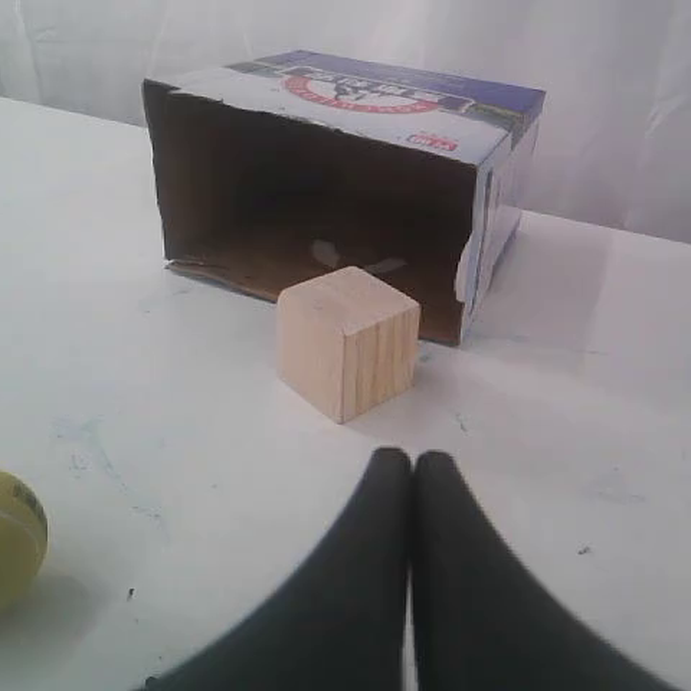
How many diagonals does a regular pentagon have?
A regular pentagon has five diagonals.
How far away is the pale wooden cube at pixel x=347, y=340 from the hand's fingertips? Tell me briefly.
Distance is 26.2 cm.
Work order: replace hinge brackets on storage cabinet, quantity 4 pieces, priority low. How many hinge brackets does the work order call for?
4 pieces
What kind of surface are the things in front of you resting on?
A white tabletop with some marks
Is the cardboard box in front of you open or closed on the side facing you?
The side of the cardboard box facing you is open.
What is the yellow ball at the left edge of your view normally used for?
It looks like a tennis ball, which is normally used for playing tennis.
